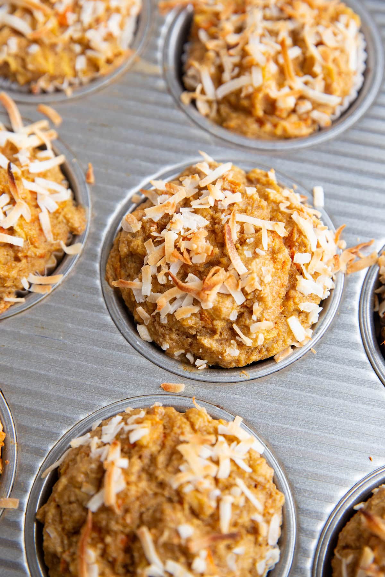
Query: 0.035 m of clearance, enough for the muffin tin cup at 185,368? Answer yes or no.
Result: no
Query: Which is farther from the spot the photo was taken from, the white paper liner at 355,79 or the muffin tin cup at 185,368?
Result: The white paper liner, by depth.
